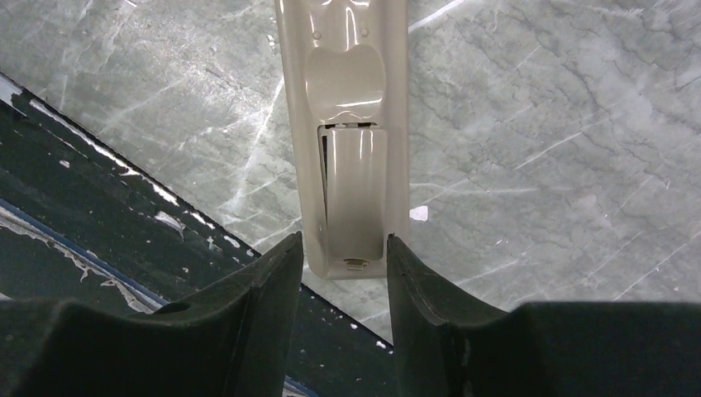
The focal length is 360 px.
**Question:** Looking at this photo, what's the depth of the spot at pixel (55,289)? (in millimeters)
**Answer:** 199 mm

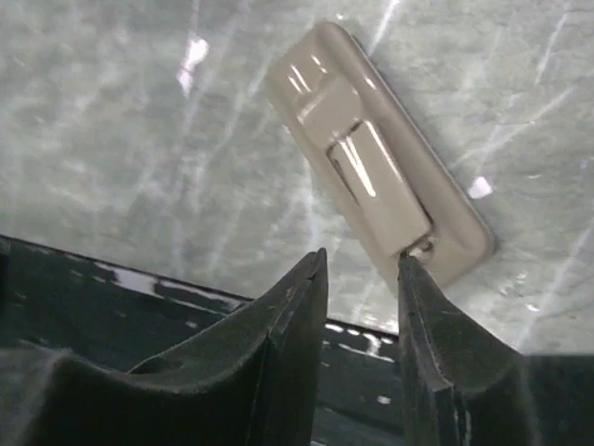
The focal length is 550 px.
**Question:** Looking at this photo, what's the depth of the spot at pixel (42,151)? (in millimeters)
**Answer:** 382 mm

